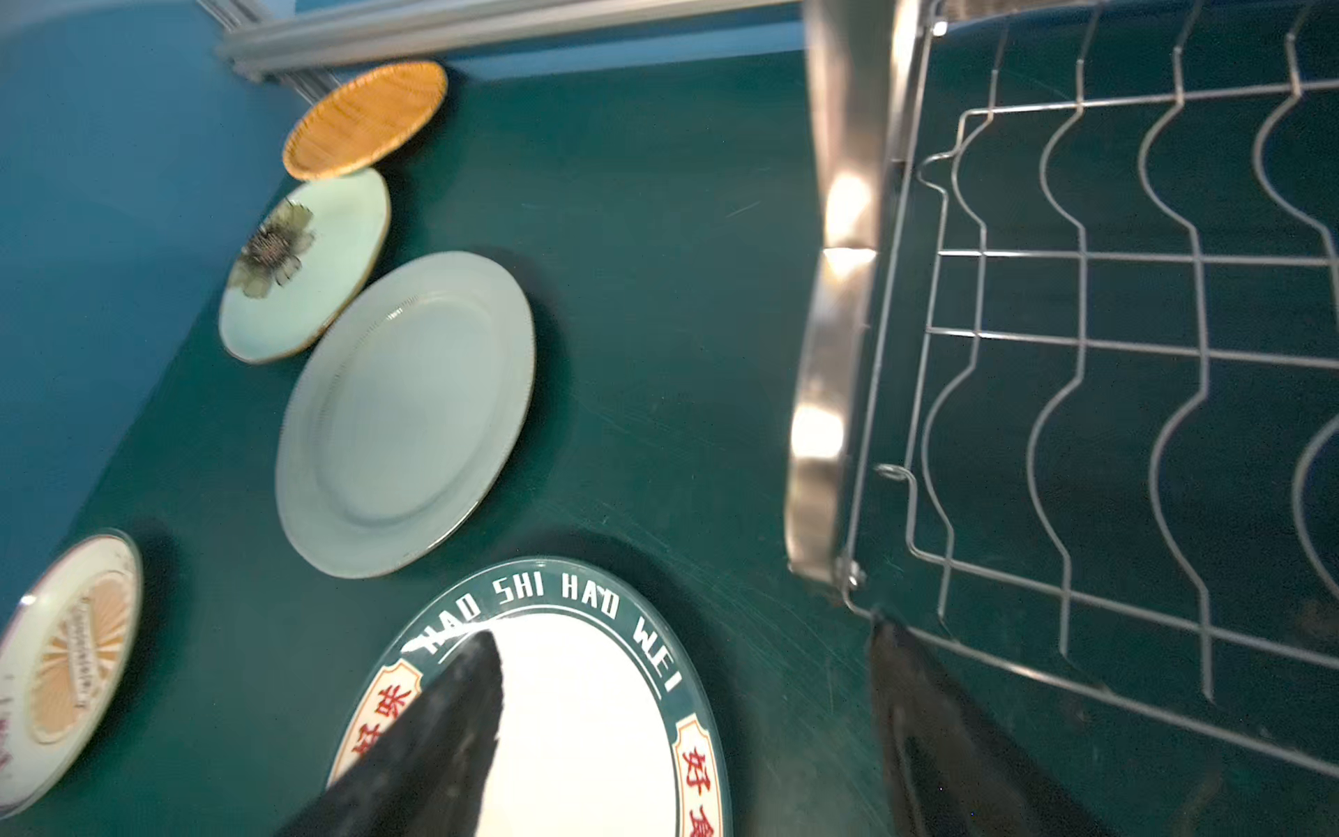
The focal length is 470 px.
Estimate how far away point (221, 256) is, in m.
0.53
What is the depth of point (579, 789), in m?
0.21
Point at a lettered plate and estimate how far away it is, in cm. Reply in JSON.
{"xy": [607, 762], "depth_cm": 21.4}
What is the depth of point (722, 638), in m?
0.23
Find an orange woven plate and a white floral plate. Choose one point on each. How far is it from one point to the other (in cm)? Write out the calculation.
Orange woven plate: pixel (360, 123), depth ≈ 49.7 cm
White floral plate: pixel (300, 271), depth ≈ 45.6 cm
Offset in the image plane ≈ 15.8 cm
Depth offset = 49.7 - 45.6 = 4.1 cm
Total distance = √(offset in the image plane² + depth offset²) = √(15.8² + 4.1²) = 16.3 cm
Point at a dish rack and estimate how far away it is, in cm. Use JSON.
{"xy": [1090, 480], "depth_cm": 19.9}
